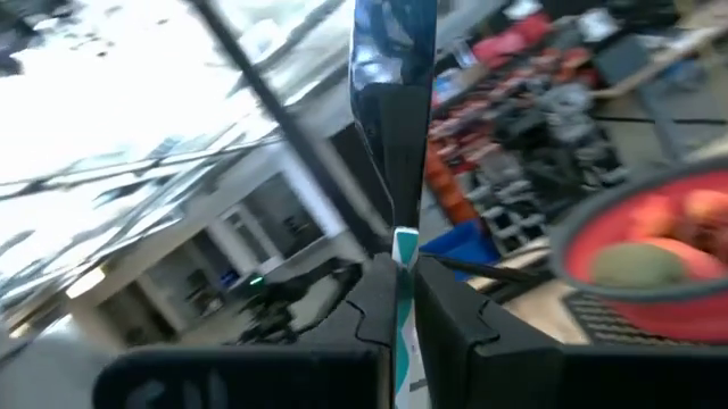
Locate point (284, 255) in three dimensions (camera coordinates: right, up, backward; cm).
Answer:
(-117.6, -68.4, -534.7)

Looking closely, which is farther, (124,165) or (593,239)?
(124,165)

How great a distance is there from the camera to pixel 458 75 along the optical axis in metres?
2.299

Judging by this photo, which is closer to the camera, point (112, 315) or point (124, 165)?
point (124, 165)

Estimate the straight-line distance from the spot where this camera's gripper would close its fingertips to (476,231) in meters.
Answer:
2.553

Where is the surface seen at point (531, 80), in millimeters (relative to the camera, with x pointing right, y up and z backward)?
(982, 759, -2175)

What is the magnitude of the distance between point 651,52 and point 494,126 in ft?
7.029

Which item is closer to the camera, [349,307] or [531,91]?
[349,307]

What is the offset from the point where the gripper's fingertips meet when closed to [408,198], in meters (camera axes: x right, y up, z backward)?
(0.001, 0.021, 0.009)

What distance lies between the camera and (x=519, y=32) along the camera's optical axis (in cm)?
212.6

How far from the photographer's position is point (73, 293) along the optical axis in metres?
4.777

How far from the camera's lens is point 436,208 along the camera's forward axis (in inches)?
111.91

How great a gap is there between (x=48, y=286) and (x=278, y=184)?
299.4 centimetres

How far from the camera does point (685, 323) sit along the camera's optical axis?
26.8 cm

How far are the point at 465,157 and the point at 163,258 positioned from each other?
445.0 centimetres

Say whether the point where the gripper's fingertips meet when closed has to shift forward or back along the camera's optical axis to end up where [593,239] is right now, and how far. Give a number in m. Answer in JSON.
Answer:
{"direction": "forward", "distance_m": 0.279}

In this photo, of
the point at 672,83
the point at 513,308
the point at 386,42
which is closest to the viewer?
the point at 386,42

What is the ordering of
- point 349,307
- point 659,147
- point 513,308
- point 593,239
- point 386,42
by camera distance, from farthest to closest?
point 659,147, point 513,308, point 593,239, point 386,42, point 349,307

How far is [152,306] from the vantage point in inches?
195.26

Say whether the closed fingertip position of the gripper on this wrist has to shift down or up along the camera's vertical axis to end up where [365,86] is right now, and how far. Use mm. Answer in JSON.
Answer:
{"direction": "up", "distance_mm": 50}

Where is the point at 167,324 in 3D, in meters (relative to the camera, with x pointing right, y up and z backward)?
(-2.709, -1.592, -5.003)

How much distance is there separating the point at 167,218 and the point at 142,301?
1.161m

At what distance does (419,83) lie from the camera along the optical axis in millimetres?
95

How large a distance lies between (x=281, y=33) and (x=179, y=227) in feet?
9.894

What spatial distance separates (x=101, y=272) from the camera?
4.868 m

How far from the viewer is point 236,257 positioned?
17.180 feet

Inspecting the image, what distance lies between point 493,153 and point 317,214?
3432 mm
